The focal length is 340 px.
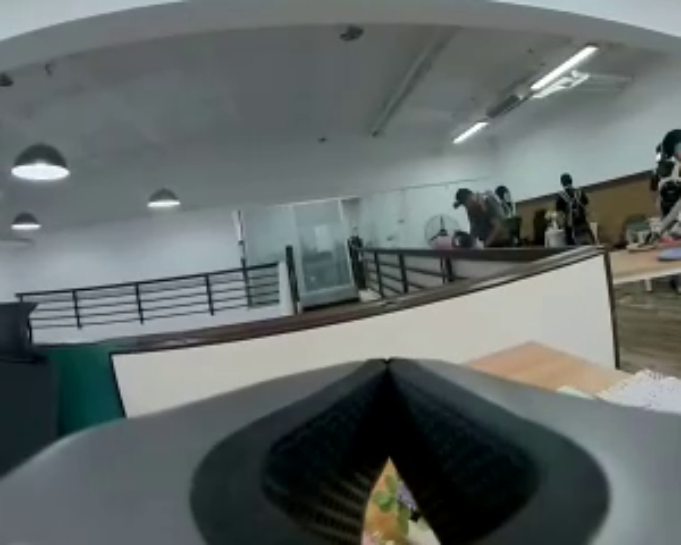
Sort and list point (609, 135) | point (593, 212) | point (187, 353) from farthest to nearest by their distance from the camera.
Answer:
1. point (593, 212)
2. point (609, 135)
3. point (187, 353)

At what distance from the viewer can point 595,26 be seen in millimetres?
1287

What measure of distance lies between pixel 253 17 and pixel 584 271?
5.725ft

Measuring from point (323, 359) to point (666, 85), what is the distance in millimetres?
5547

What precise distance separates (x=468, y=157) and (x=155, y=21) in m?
5.722

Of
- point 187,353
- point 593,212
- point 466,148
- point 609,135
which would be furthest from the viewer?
point 466,148

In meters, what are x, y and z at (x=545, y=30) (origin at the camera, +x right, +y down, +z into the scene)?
(1.124, -1.319, 1.371)

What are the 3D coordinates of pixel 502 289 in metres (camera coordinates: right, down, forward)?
(0.571, 0.077, 1.145)

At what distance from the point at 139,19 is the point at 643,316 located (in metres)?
4.604

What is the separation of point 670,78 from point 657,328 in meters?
3.522

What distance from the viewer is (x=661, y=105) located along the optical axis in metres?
3.107

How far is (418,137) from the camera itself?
5784 millimetres

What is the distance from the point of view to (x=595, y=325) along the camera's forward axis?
1207 millimetres

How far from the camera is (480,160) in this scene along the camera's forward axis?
5758mm

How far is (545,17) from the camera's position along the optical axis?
124.8 cm

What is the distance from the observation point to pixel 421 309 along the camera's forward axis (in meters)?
1.126

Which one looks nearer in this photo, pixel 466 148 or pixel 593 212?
pixel 593 212

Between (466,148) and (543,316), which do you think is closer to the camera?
(543,316)

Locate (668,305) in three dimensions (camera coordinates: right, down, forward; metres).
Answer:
(3.460, 0.546, 2.751)

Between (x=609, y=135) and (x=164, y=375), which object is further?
(x=609, y=135)

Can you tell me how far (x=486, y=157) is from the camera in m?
5.785

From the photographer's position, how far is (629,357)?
2310mm

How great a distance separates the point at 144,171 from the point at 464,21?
5.768 m
